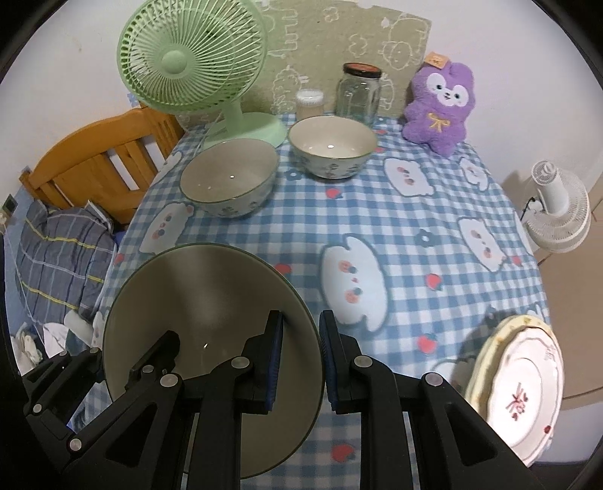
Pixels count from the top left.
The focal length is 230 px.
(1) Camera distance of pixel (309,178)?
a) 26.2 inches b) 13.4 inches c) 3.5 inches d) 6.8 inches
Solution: b
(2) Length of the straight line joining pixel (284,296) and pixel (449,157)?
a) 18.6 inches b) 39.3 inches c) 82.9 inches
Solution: a
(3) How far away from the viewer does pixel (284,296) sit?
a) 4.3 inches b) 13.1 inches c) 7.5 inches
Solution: a
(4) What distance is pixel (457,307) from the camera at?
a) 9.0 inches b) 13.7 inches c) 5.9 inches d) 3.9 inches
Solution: a
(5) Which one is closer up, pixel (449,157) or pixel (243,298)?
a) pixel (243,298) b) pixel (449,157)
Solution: a
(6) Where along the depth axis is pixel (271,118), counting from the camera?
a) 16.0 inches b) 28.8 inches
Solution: a
